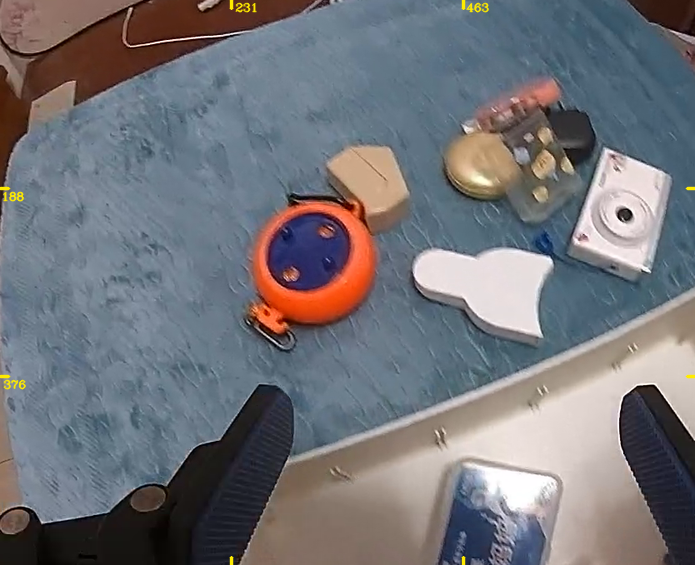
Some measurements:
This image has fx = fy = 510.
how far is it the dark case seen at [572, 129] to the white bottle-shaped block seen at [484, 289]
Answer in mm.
143mm
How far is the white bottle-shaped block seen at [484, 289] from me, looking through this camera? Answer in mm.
297mm
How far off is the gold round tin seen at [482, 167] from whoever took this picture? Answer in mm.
333mm
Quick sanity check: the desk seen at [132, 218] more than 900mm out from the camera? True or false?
false
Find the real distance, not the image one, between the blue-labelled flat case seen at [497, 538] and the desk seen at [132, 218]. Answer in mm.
337mm
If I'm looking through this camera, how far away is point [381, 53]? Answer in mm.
412mm
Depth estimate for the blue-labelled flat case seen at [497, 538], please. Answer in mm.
227mm
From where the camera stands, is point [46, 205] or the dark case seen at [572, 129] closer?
the dark case seen at [572, 129]
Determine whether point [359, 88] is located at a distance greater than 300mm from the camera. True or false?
true
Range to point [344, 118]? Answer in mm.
388mm
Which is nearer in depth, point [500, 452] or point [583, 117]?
point [500, 452]
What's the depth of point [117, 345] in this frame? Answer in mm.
340mm
